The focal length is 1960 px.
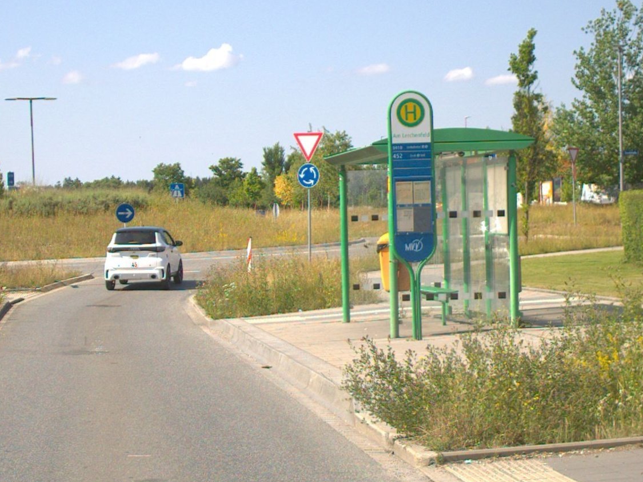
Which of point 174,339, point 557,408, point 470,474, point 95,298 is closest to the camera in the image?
point 470,474

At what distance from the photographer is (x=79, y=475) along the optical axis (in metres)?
12.6

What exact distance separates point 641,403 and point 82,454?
12.9 ft

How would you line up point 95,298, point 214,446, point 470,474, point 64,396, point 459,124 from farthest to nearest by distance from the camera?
point 95,298, point 459,124, point 64,396, point 214,446, point 470,474

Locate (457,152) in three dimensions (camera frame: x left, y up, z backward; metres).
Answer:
(-1.66, 1.08, -24.06)

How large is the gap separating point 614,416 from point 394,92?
10739 millimetres

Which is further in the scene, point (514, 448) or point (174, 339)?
point (174, 339)

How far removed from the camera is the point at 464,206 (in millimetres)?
28750

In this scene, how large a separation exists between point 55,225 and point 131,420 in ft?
152

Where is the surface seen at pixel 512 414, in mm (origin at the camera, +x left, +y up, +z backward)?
(-1278, -1155, -13177)

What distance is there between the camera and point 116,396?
19.0 meters

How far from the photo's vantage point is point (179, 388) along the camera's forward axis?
19884mm

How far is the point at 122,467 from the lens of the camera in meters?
13.0

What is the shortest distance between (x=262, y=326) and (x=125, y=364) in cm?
557

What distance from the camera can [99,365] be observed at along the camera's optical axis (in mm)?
23732

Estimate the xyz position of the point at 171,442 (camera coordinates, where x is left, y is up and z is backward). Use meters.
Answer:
(1.12, -1.51, -14.63)

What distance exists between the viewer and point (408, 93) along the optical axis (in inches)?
912

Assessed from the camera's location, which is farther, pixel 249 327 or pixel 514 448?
pixel 249 327

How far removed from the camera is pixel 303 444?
14533 millimetres

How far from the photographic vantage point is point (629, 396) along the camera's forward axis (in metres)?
14.7

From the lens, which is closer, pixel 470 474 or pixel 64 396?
pixel 470 474

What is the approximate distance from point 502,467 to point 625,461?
775 millimetres

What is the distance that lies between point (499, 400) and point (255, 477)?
1766mm
